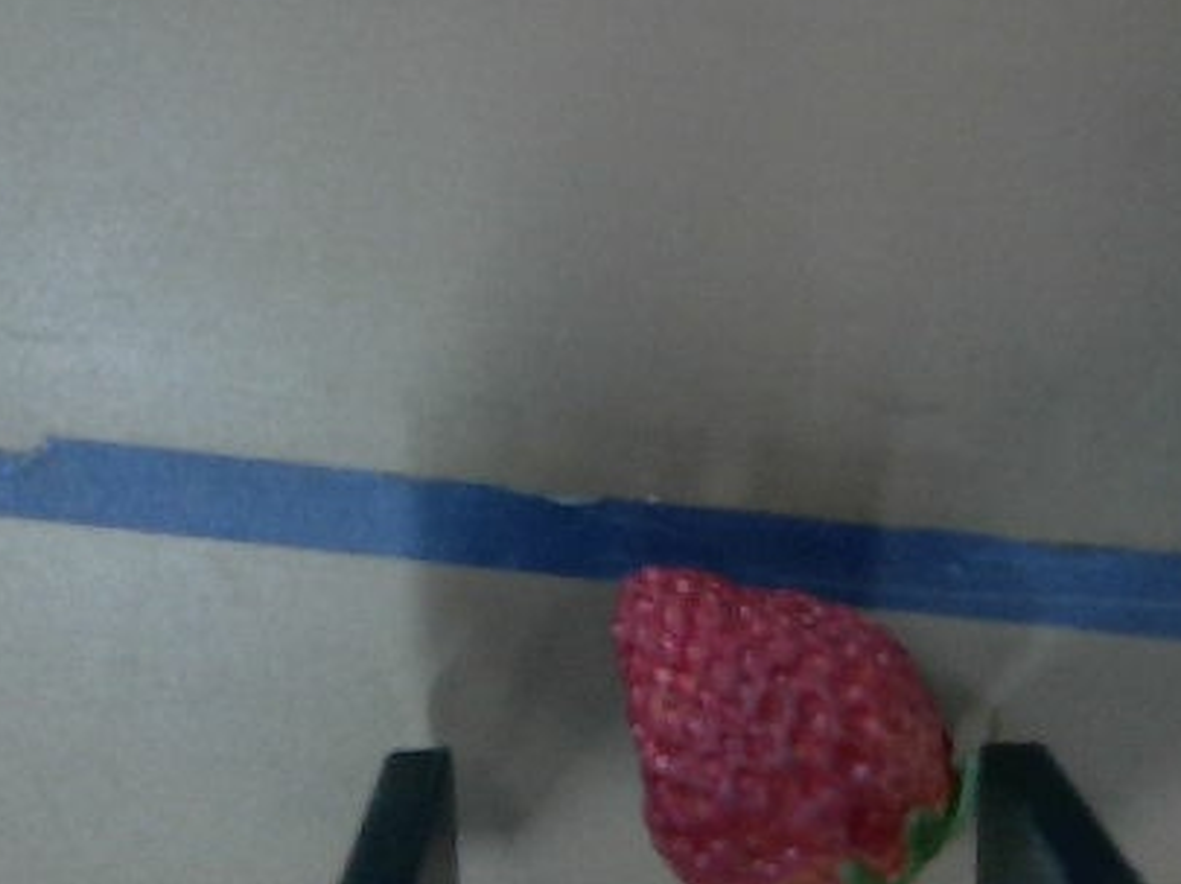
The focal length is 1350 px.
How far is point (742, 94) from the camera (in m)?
0.13
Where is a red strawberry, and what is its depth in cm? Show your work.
Pixel: (803, 786)
Edges: (643, 771), (939, 719)
Size in the image = √((939 - 643)² + (771 - 719)²) = 301 px
Actual size ≈ 2.9 cm
Depth = focal length · actual size / size in the image = 1350 · 2.9 / 301 = 13.0 cm
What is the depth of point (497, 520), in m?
0.15
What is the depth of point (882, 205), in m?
0.14
